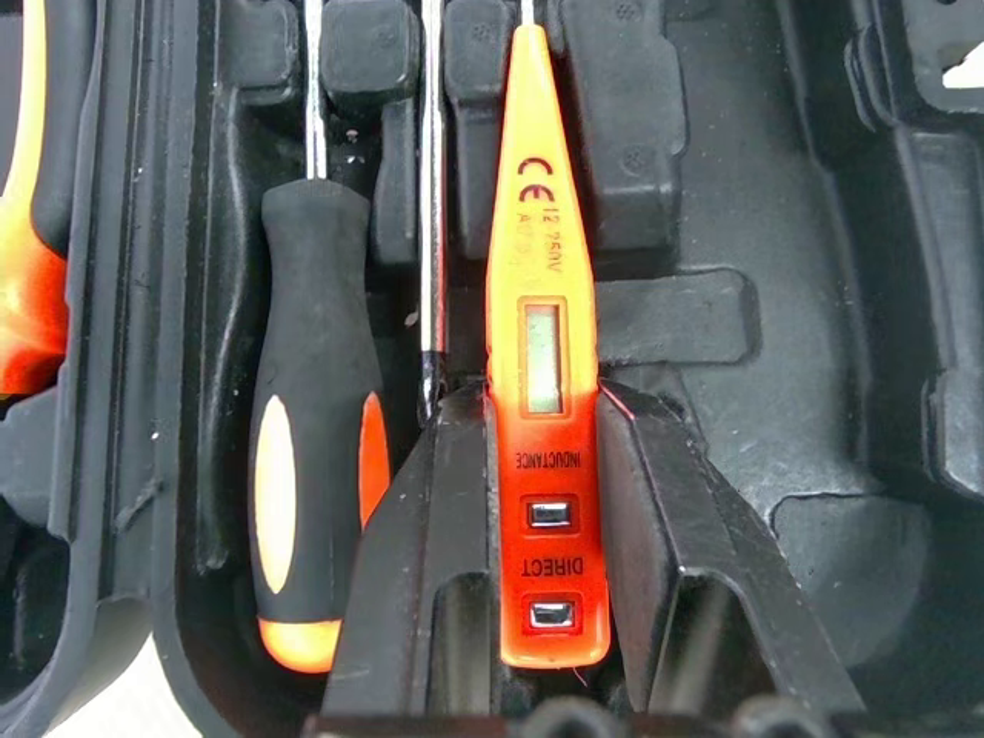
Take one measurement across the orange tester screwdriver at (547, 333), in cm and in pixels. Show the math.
Real size: about 1.6 cm
Edge pixels: (488, 336), (595, 331)
Size in the image = sqrt((595 - 488)^2 + (336 - 331)^2) = 107 px
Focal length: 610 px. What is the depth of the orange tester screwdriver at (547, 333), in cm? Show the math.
Distance from the camera = focal length * real size / size in the image = 610 * 1.6 / 107 = 9.1 cm
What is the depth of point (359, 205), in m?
0.107
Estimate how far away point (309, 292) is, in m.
0.102
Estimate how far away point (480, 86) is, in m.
0.107
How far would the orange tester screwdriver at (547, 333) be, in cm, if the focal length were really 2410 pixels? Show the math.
Distance from the camera = focal length * real size / size in the image = 2410 * 1.6 / 107 = 36.0 cm
